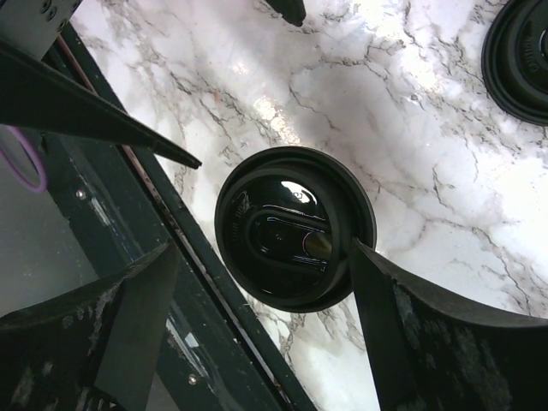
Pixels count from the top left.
The extra depth of point x=371, y=288 over point x=398, y=316 is 2.6 centimetres.
The distance from point x=398, y=316 to point x=70, y=202 is 40.9 centimetres.
Seen from the camera, of point x=70, y=202 and point x=300, y=56 the further one is point x=70, y=202.
